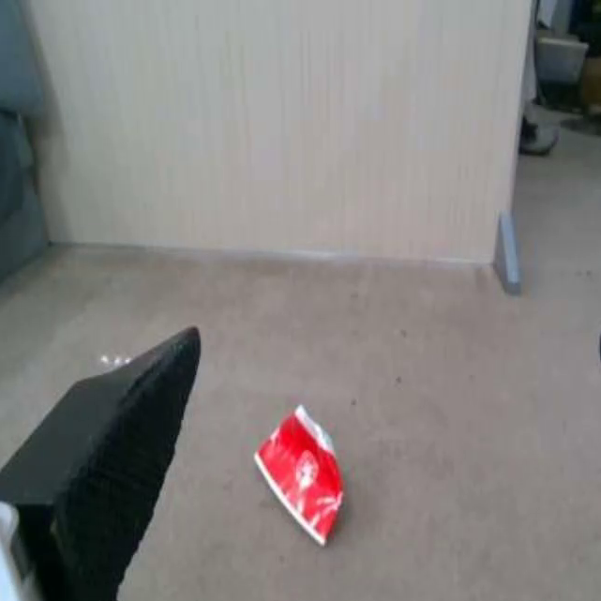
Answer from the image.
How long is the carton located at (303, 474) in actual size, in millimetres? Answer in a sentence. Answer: The length of the carton located at (303, 474) is about 129 millimeters.
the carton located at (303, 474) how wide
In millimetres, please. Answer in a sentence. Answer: For the carton located at (303, 474), the width is 86 millimeters.
